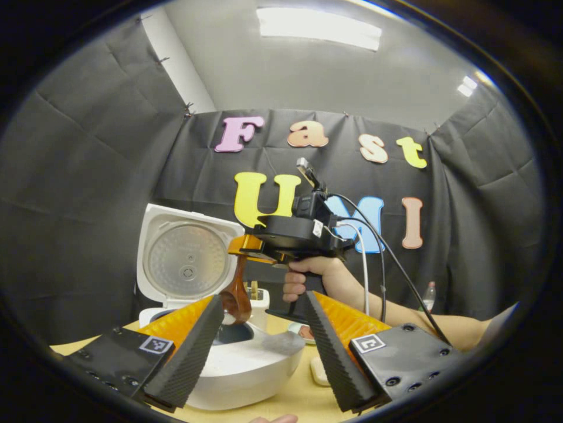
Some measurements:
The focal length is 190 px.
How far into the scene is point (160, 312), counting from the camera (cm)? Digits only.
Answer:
25.3
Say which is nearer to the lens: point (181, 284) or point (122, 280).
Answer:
point (181, 284)
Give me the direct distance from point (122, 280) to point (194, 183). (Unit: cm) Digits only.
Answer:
74.7
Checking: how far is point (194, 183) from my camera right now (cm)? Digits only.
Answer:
98.5
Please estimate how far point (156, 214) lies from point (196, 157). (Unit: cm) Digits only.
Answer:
90.5
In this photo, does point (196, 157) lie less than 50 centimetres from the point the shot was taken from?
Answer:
No.
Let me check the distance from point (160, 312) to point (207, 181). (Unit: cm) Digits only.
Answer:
87.2
